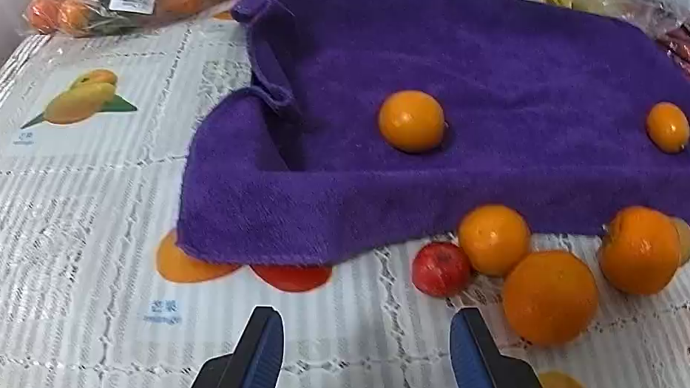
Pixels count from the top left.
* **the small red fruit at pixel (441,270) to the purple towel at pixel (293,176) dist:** 7 cm
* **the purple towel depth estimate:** 18 cm
